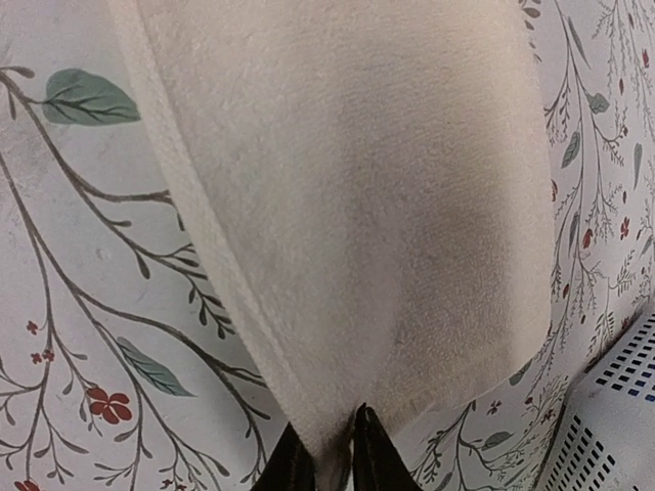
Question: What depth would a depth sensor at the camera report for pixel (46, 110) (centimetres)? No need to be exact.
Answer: 6 centimeters

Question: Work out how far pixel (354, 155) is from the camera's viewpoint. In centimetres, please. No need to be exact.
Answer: 9 centimeters

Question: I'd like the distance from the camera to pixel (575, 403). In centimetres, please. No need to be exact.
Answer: 18 centimeters

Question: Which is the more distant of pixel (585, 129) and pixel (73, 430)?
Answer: pixel (585, 129)

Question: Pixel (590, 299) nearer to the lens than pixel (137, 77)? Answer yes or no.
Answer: no

